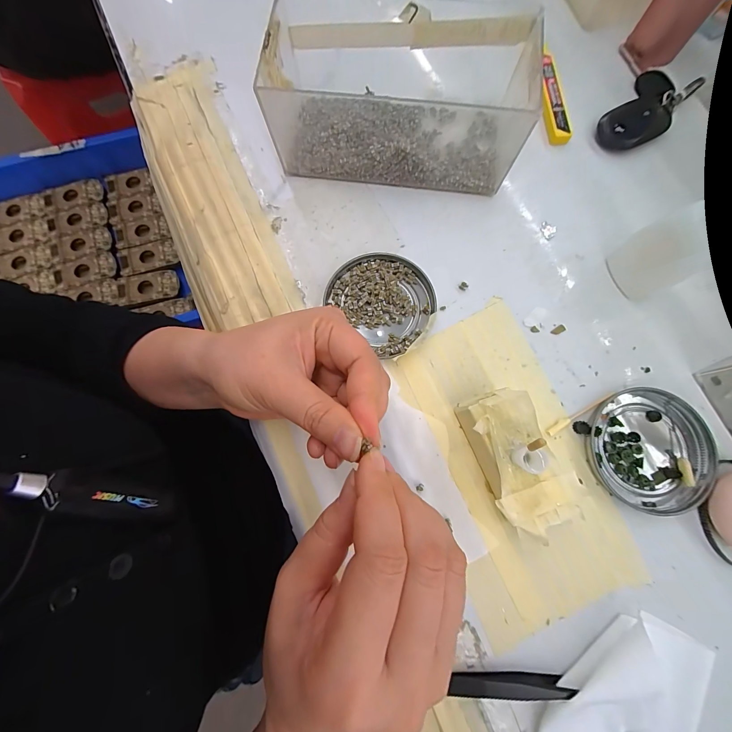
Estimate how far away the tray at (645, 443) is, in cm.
22.0
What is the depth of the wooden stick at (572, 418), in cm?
22.8
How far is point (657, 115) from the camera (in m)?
0.271
